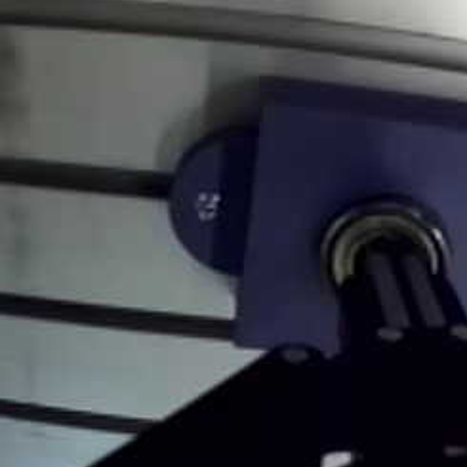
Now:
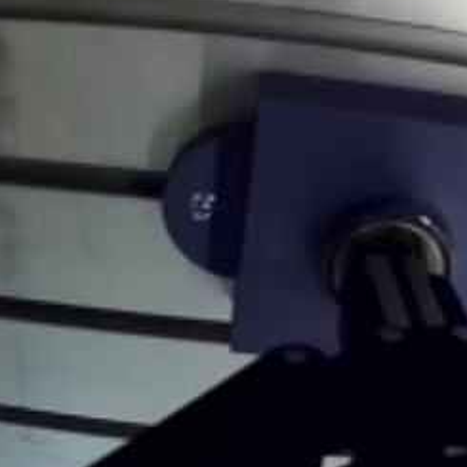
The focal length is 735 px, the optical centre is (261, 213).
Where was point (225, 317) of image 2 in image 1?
[229, 314]
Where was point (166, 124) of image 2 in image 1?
[173, 128]
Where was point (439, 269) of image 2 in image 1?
[434, 267]
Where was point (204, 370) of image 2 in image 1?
[210, 367]
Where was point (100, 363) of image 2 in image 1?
[107, 359]
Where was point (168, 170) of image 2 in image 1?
[174, 172]
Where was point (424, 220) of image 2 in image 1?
[420, 219]
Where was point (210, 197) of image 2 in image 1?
[215, 197]
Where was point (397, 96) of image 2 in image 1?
[395, 100]
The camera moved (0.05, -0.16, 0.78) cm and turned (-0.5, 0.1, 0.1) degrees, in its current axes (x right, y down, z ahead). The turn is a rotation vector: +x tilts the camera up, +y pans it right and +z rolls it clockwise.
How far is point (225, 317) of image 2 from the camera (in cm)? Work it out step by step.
Match in image 1: (229, 314)
Lens distortion: small
Without the rotation = (229, 314) rotated by (0.5, -0.1, -0.1) degrees = (228, 308)
Shift in y = 308 - 317 = -9 px, too small to triangulate
Depth by eye ≈ 22.9 cm
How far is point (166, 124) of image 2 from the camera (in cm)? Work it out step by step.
Match in image 1: (173, 128)
Lens distortion: small
Without the rotation = (173, 128) rotated by (0.5, -0.1, -0.1) degrees = (171, 122)
Shift in x = 171 - 166 = 5 px, too small to triangulate
Depth by eye ≈ 19.8 cm
